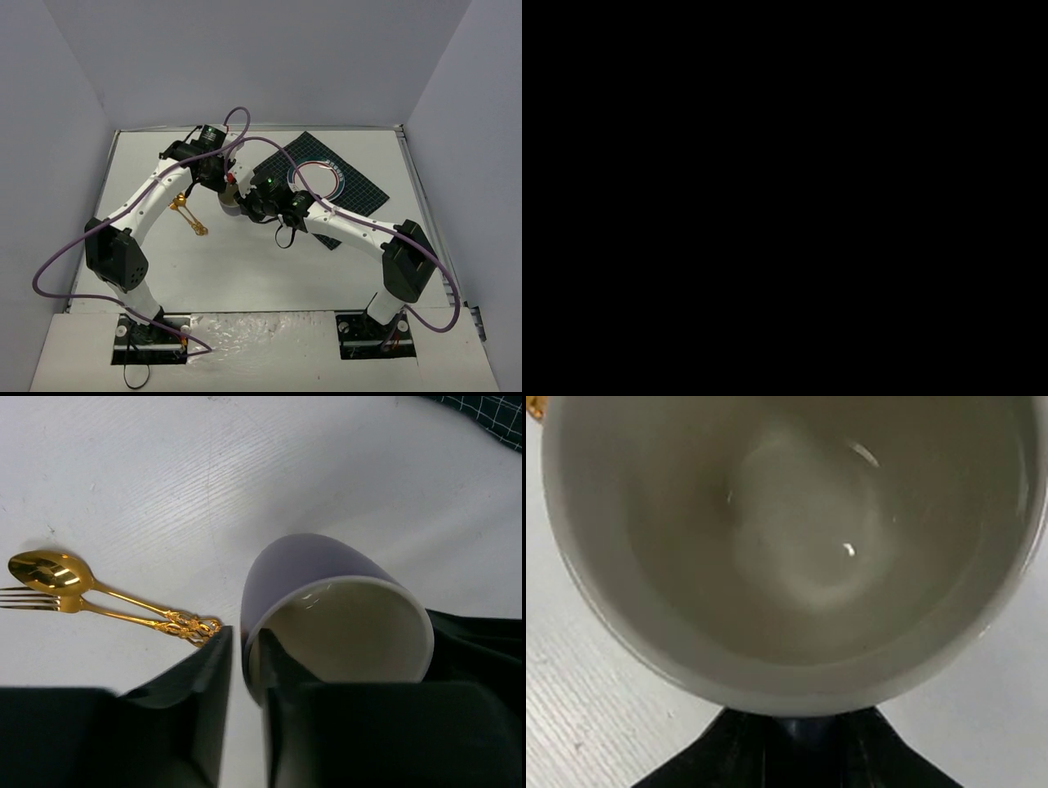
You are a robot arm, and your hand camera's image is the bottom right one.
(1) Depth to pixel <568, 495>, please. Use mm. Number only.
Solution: 108
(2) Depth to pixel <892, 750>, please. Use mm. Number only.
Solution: 103
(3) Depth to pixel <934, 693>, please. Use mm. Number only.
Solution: 288
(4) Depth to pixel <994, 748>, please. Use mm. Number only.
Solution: 288
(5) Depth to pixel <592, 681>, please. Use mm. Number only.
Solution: 283
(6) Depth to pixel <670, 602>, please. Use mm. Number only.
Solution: 121
